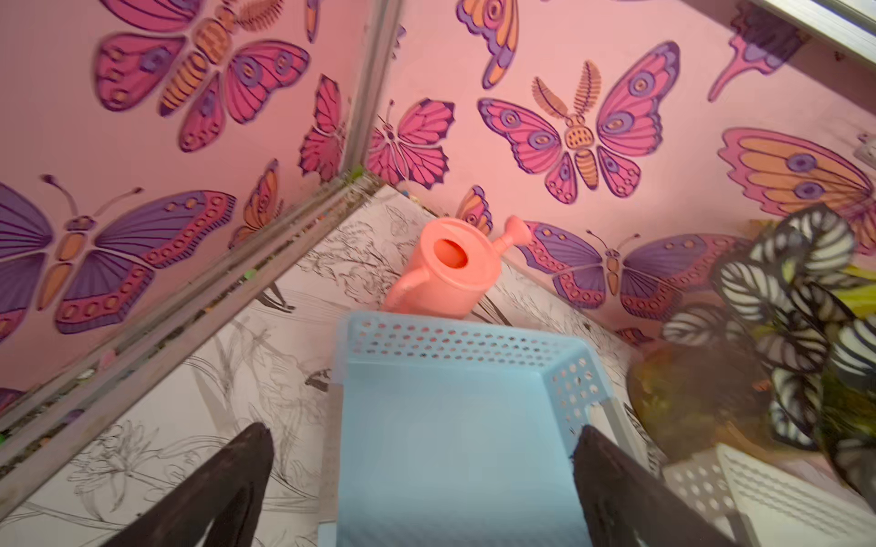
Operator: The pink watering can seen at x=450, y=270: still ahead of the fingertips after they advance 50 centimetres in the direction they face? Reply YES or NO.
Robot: NO
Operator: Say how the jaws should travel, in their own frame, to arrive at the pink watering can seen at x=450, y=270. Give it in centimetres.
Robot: Right 2.7 centimetres, down 5.1 centimetres, forward 20.8 centimetres
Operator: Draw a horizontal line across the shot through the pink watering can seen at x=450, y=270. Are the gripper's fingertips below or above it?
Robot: Below
